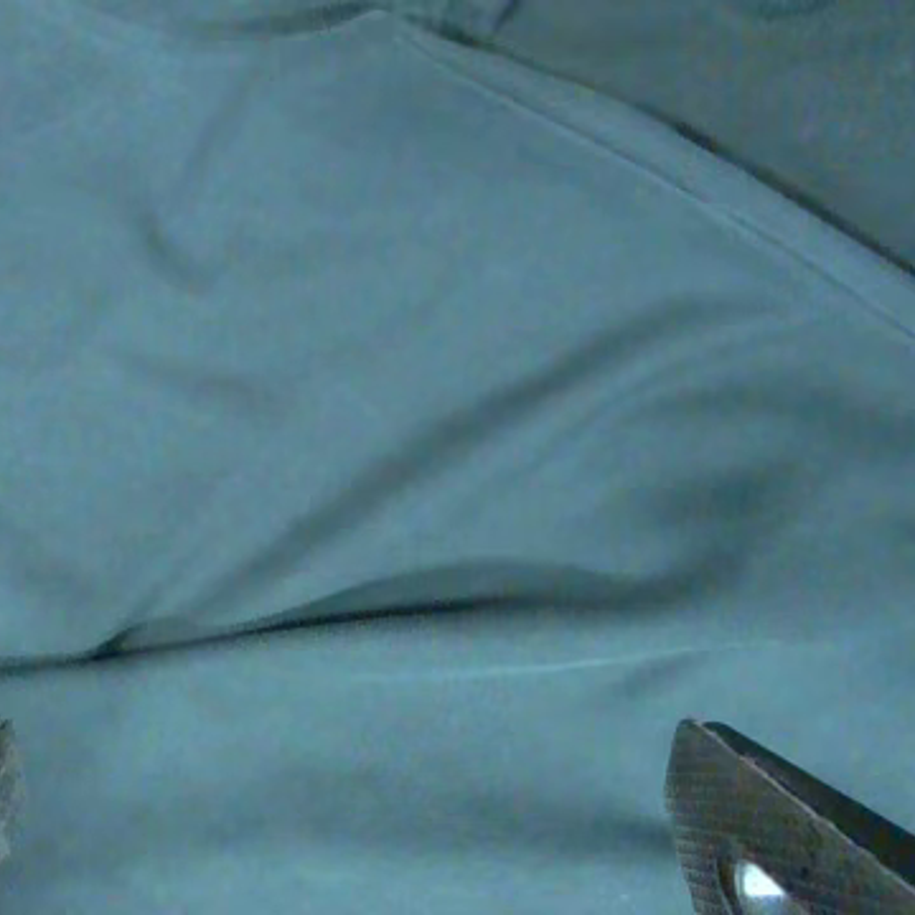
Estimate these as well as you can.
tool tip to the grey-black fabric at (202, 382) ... 0.185m.
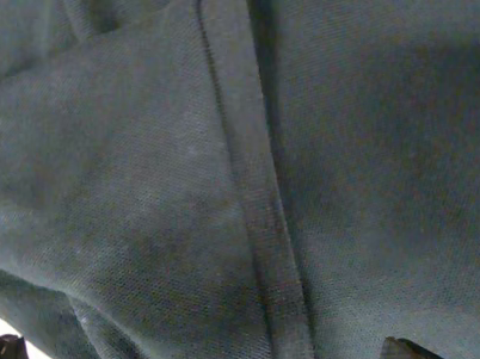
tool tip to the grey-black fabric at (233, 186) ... 0.056m.
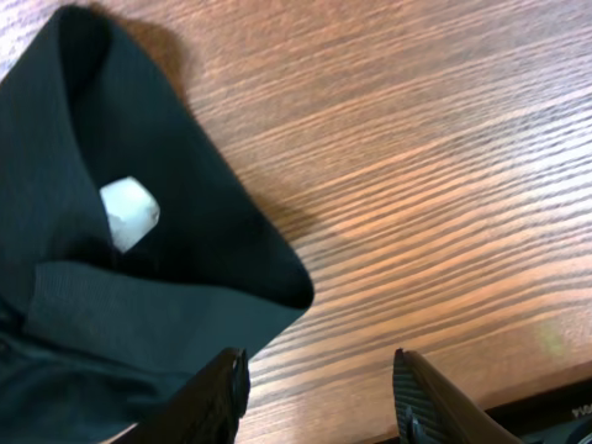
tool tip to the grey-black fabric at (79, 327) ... 0.143m.
